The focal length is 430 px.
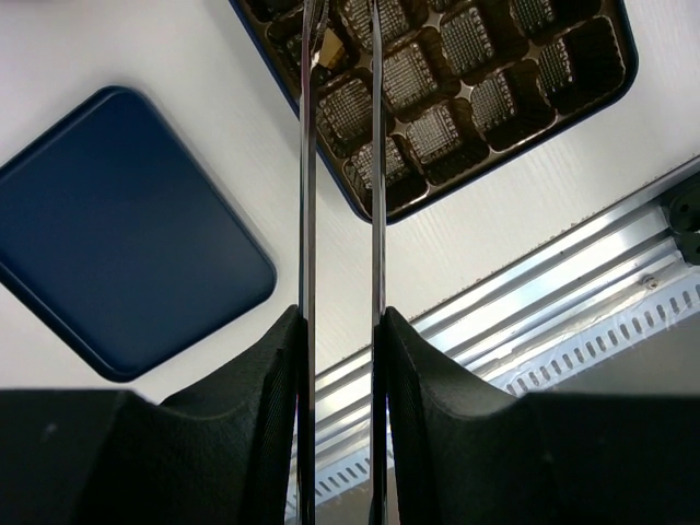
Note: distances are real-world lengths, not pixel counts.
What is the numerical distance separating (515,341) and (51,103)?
1.319 ft

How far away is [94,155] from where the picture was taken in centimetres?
30.5

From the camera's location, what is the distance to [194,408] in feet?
0.218

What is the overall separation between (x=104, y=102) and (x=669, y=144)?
408 millimetres

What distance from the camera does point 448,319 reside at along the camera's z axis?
0.366 meters

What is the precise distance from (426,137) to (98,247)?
26.3 centimetres

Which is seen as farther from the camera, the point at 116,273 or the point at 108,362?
the point at 108,362

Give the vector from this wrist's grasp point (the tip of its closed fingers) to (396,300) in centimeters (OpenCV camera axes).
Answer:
(4.1, 1.1, 20.8)

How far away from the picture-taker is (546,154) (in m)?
0.315

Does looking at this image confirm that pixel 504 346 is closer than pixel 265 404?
No

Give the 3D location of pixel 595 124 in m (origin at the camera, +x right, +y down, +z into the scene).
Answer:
(0.177, -0.102, 0.308)

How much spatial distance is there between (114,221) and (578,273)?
0.372m

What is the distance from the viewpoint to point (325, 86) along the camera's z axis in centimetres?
27.5

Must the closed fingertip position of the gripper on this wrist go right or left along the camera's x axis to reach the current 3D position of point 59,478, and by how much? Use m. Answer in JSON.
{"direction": "left", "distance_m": 0.017}

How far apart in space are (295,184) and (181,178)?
84mm

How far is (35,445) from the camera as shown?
0.032 m

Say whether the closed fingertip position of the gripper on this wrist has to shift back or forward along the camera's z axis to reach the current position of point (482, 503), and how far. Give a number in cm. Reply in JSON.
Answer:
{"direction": "back", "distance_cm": 10.2}

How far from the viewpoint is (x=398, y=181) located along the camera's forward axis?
0.311m

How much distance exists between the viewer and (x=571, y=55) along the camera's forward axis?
11.05 inches

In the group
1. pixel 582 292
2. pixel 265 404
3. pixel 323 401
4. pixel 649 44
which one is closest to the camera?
pixel 265 404

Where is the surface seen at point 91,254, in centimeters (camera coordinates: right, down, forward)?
(-20.4, -0.8, 33.5)

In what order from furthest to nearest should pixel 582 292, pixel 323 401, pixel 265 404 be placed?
pixel 323 401 > pixel 582 292 > pixel 265 404

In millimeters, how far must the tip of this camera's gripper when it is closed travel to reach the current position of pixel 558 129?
192

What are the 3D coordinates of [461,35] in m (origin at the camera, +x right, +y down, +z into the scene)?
(0.072, -0.150, 0.279)

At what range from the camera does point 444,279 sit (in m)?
0.352

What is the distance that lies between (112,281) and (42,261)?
0.055 m
